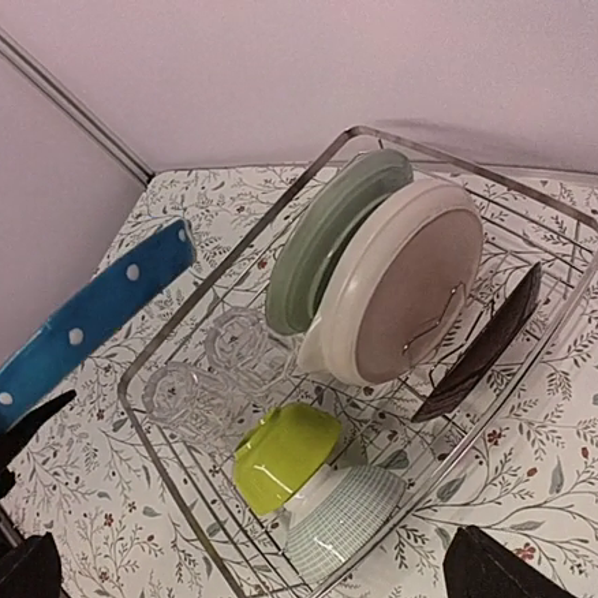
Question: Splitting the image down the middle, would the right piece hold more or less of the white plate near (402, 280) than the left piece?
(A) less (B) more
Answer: (B) more

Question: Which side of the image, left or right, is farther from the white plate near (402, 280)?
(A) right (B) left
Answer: (B) left

